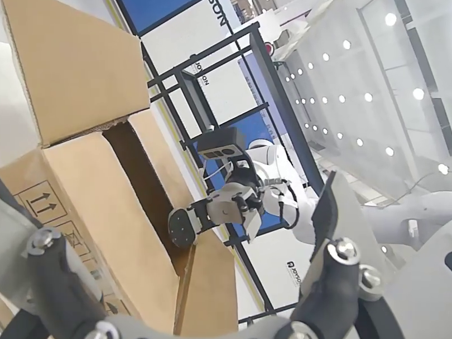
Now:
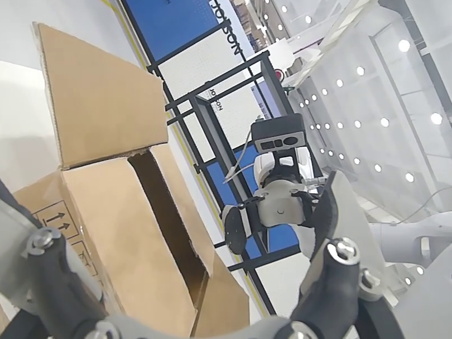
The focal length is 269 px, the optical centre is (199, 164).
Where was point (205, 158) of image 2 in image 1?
[191, 134]
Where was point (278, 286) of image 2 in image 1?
[263, 258]
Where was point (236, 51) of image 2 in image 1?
[222, 22]
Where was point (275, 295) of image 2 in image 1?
[260, 266]
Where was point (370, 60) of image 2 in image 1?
[356, 33]
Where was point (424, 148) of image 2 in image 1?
[405, 123]
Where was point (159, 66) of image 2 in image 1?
[142, 37]
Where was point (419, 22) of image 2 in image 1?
out of view
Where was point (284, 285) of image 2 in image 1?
[269, 256]
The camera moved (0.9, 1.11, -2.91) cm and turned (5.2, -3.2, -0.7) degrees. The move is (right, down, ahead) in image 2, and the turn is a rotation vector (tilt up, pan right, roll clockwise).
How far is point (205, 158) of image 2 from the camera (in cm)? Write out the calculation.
Same point in image 1: (191, 134)
Lens distortion: small
Without the rotation = (191, 134) rotated by (-5.2, 3.2, 0.7) degrees = (206, 159)
Parallax in x = 206 - 205 = 1 px, too small to triangulate
Depth by eye ~ 360.8 cm
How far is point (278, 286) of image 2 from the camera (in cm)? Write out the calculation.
Same point in image 1: (263, 258)
Lens distortion: small
Without the rotation = (263, 258) rotated by (-5.2, 3.2, 0.7) degrees = (280, 289)
Parallax in y = 289 - 286 = 3 px, too small to triangulate
Depth by eye ~ 332.8 cm
